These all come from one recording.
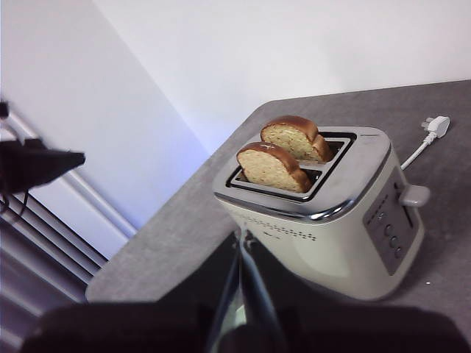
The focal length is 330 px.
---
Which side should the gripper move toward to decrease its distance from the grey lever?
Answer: Right.
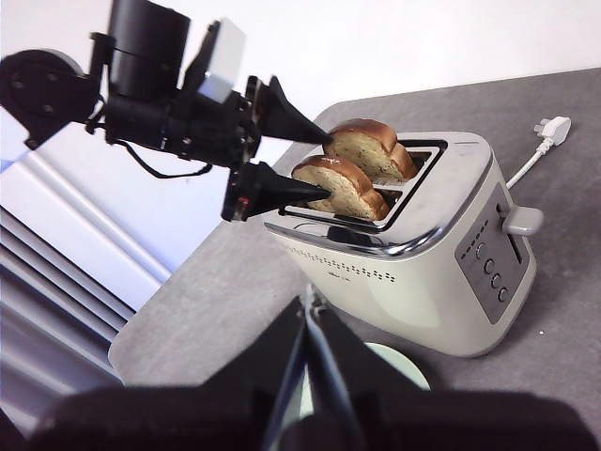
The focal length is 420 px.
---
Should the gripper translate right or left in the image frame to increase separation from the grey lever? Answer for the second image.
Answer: Left.
